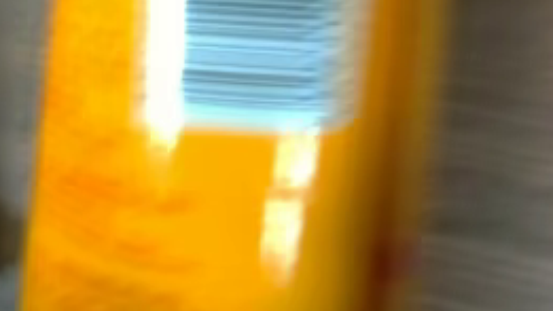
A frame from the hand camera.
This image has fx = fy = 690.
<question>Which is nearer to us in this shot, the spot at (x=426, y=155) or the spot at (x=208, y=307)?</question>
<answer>the spot at (x=208, y=307)</answer>
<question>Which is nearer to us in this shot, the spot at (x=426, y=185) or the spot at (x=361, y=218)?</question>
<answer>the spot at (x=361, y=218)</answer>
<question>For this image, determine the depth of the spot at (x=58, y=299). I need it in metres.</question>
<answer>about 0.086 metres</answer>
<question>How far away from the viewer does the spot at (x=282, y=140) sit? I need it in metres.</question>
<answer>about 0.078 metres</answer>
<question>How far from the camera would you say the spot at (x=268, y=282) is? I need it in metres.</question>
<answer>about 0.081 metres</answer>
